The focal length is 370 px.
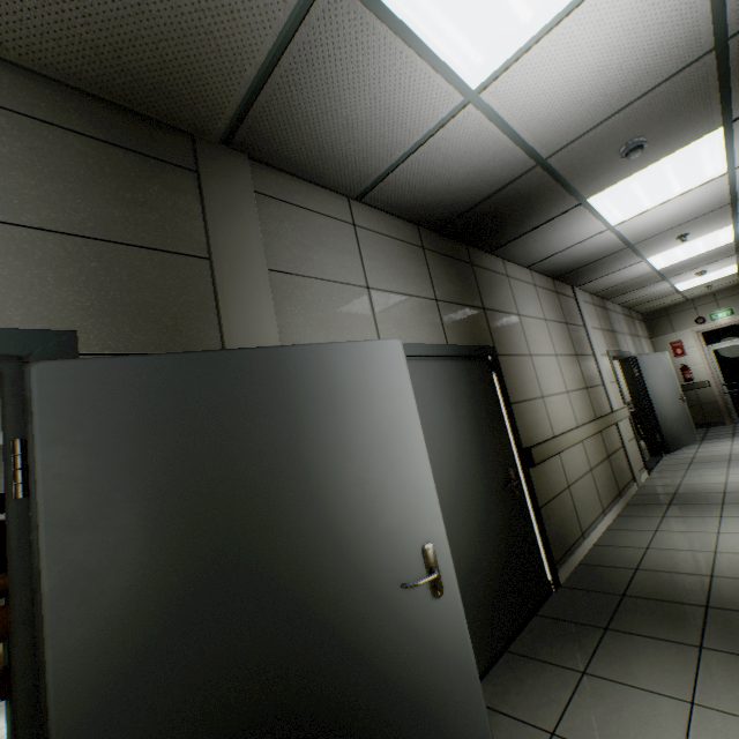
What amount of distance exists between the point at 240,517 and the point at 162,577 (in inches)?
11.2

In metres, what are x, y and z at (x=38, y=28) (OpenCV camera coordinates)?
(-1.21, -1.25, 1.35)

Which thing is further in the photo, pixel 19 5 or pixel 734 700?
pixel 734 700

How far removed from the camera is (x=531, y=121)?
91.3 inches

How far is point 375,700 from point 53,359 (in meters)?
1.71

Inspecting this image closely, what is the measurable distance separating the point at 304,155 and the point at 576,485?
4174 mm

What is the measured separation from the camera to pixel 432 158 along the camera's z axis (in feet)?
8.06

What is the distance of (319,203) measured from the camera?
8.09 feet

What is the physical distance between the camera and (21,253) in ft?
4.33

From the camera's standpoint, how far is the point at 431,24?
64.1 inches

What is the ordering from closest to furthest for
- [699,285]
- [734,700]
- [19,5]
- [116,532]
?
[116,532] → [19,5] → [734,700] → [699,285]

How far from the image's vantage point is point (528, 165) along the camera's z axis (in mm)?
2742

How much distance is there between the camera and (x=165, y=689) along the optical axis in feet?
3.70

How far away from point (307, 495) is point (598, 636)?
2.39 metres

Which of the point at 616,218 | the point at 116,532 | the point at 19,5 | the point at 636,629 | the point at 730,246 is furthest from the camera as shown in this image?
the point at 730,246

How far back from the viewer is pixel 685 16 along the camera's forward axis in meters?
1.84

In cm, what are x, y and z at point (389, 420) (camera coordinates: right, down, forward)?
(9, 24, 174)

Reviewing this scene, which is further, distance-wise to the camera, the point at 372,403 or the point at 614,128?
the point at 614,128

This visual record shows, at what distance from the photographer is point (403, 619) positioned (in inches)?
60.2

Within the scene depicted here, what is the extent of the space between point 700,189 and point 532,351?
221 centimetres

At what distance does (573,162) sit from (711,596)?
10.9 feet

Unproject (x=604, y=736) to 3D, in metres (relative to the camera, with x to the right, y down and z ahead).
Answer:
(1.12, 1.74, 1.75)

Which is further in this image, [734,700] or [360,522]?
[734,700]
